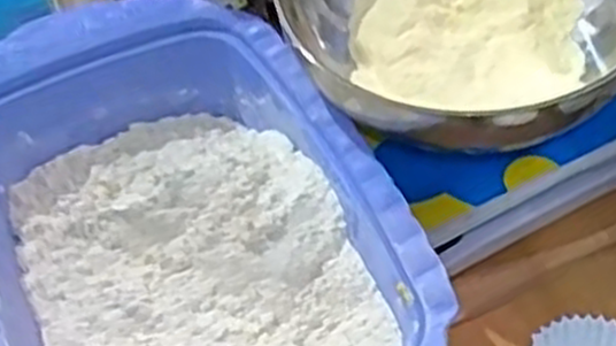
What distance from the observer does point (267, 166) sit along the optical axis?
42.1 centimetres

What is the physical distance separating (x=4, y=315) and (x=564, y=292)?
0.812 ft

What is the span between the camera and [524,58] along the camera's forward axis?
0.427 metres

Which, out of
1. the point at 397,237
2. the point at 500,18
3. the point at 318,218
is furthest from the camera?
the point at 500,18

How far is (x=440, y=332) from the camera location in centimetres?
32.9

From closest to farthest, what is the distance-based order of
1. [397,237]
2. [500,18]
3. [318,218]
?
[397,237] → [318,218] → [500,18]

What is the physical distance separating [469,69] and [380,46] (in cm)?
4.4

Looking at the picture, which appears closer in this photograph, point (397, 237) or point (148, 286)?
point (397, 237)

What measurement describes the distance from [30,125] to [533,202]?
0.242 meters

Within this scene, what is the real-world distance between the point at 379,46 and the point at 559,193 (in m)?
0.110

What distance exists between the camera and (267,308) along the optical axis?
39.9 cm

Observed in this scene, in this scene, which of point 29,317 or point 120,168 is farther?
point 120,168

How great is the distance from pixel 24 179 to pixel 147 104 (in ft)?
0.228

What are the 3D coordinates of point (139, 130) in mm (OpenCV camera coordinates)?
(-85, -21, 476)

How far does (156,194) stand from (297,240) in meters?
0.071

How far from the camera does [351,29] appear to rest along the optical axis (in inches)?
17.61

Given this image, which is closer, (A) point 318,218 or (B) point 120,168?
(A) point 318,218

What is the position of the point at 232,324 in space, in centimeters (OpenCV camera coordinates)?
(-3.3, 6.7, 39.7)

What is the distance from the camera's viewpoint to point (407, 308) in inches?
13.74

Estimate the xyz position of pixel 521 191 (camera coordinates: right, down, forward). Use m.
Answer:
(0.097, 0.008, 0.404)

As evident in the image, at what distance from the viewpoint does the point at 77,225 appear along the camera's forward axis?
0.430 m

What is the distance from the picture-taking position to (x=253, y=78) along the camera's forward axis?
0.468 m

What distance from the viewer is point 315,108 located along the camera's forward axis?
1.341 feet
